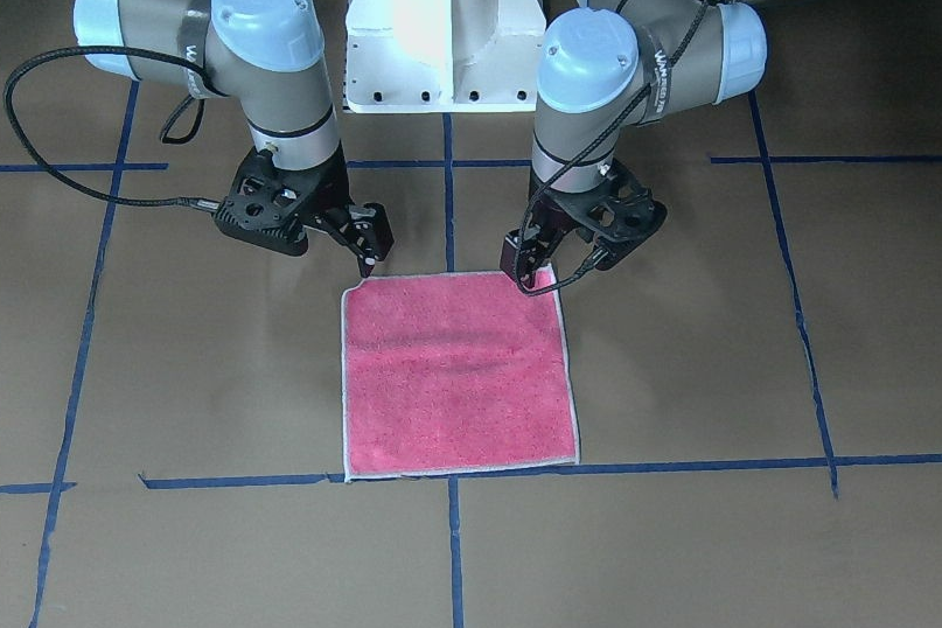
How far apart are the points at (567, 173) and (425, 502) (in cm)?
35.2
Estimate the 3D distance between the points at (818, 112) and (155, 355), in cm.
87.5
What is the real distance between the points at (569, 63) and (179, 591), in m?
0.596
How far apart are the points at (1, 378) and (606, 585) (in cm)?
66.6
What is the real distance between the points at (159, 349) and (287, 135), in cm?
32.7
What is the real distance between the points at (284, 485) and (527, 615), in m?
0.276
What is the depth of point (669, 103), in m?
0.670
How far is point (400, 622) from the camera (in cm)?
77.5
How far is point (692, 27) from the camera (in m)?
0.654
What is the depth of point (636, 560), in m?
0.807
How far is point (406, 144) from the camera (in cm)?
100.8
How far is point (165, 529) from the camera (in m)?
0.801
